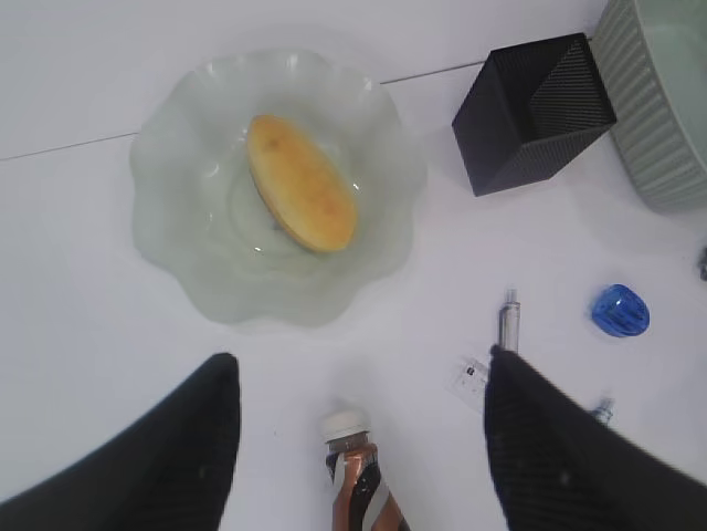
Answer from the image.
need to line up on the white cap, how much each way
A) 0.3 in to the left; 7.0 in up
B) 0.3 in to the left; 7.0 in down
B
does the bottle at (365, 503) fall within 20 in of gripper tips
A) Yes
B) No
A
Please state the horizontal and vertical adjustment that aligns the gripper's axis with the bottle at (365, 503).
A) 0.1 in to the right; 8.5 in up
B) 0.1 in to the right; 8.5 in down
B
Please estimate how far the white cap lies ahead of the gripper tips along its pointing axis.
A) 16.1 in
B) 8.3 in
B
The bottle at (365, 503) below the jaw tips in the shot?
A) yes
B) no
A
